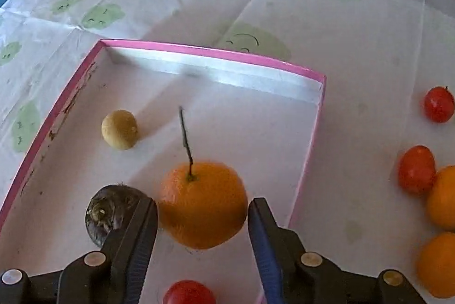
Suppose a fan blew on the small tan fruit at pixel [119, 124] from the side that faces the centre of the picture. Which way would it get pushed, right or left? left
If this photo were mirrored by mistake, on which side of the red fruit at pixel [188, 300] would the small tan fruit at pixel [119, 124] appear, right or left? right
In a nearest-first ordering of the small tan fruit at pixel [119, 124] and the red fruit at pixel [188, 300] by distance from the camera, would placing the red fruit at pixel [188, 300] first be correct or wrong? correct
If the screen darkens row by row starting at the bottom, which of the small tan fruit at pixel [119, 124] or the red fruit at pixel [188, 300] goes dark first? the red fruit
Printing this photo line by line beginning at the top, would the small tan fruit at pixel [119, 124] start printing earlier than the red fruit at pixel [188, 300]? yes
Should the photographer's focus distance for the small tan fruit at pixel [119, 124] be set nearer or farther compared with that for the red fruit at pixel [188, 300]? farther
